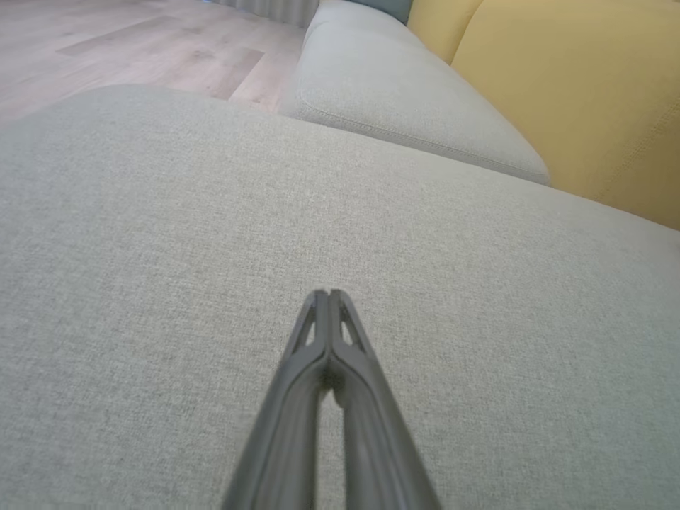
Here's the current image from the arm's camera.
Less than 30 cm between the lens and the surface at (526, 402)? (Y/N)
Y
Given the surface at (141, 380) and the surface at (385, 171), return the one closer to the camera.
The surface at (141, 380)
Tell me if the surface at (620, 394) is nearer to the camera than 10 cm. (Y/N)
N
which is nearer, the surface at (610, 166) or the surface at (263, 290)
The surface at (263, 290)
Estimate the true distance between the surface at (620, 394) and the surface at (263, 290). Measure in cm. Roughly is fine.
24 cm
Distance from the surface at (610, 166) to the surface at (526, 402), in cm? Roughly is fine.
65 cm
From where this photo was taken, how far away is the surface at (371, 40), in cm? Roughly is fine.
116 cm
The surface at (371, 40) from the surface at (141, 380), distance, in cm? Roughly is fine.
127 cm
